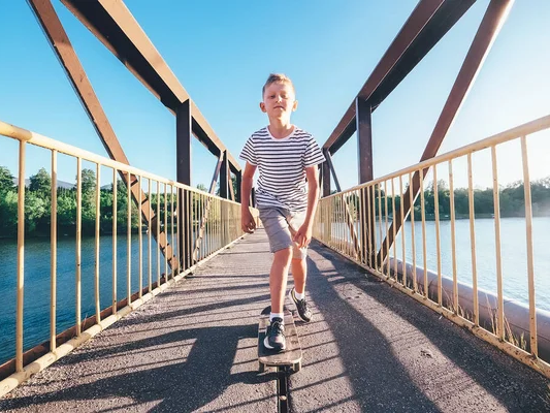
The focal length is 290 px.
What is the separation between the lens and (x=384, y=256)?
10.5 ft

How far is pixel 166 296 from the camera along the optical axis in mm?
2290

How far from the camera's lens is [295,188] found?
179 cm

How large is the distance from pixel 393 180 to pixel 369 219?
2.46 ft

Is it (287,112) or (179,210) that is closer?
(287,112)

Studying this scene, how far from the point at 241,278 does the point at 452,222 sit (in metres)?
1.91

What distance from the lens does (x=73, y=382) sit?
110 cm

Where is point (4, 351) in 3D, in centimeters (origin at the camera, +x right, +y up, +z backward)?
(-216, -116, -239)

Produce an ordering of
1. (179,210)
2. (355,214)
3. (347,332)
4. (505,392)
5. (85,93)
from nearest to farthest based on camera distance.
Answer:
1. (505,392)
2. (347,332)
3. (85,93)
4. (179,210)
5. (355,214)

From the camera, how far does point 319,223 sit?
21.5 feet

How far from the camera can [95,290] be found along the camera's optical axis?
154 cm

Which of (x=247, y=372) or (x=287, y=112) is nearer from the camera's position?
(x=247, y=372)

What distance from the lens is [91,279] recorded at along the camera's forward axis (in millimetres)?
4906

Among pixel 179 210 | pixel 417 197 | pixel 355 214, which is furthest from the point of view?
pixel 355 214

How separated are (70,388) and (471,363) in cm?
151

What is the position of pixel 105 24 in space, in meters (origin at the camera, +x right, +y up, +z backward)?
(-1.34, 1.45, -2.35)

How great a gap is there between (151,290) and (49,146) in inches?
53.6

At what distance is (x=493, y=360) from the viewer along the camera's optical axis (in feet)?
3.80

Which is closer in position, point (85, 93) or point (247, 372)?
point (247, 372)

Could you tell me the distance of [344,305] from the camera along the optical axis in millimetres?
1957

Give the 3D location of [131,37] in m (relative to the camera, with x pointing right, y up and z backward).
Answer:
(-1.22, 1.43, -2.51)

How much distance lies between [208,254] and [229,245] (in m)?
1.62

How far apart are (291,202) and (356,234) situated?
2190mm
